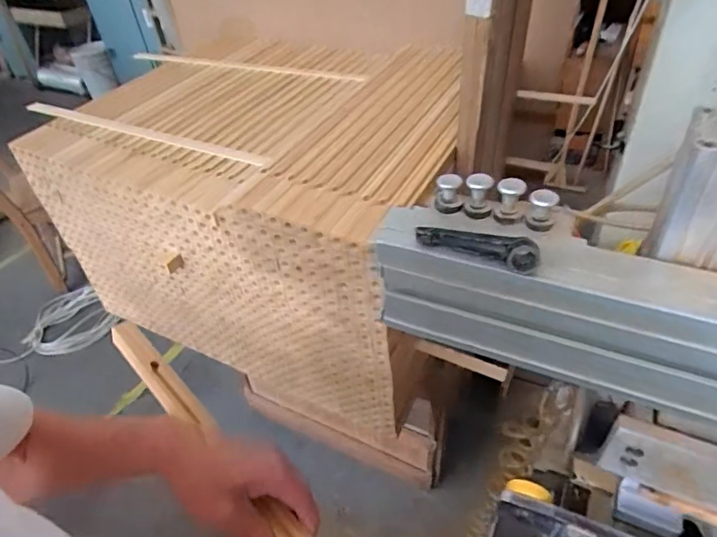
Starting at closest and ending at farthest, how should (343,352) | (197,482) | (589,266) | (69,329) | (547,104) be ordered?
(589,266)
(197,482)
(343,352)
(547,104)
(69,329)

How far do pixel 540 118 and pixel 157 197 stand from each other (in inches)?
33.24

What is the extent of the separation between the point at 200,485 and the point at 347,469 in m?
1.225

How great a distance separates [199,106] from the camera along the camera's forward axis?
137.1 centimetres

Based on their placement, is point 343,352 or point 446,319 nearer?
point 446,319

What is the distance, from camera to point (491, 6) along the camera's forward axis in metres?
0.609

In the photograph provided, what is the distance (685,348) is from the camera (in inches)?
12.87

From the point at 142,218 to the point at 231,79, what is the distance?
56.8cm

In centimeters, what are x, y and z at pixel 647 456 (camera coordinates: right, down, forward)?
(24.2, 15.8, 41.5)

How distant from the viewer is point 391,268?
409mm

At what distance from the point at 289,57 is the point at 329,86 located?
219mm

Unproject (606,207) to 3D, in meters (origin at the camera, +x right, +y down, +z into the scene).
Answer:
(0.230, -0.056, 0.459)

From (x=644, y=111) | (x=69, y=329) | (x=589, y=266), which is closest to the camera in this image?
(x=589, y=266)

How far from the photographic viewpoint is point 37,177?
1008 mm

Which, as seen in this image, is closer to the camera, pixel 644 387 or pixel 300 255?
pixel 644 387

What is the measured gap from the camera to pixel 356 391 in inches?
34.52

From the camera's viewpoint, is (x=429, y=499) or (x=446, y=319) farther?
(x=429, y=499)

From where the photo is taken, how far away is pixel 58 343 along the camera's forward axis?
222.9cm

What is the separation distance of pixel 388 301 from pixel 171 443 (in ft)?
0.710

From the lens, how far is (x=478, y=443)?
1654 millimetres

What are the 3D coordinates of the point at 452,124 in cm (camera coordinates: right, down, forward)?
(15.3, -23.4, 80.3)

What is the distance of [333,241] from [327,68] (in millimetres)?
750

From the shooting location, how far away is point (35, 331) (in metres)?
2.276
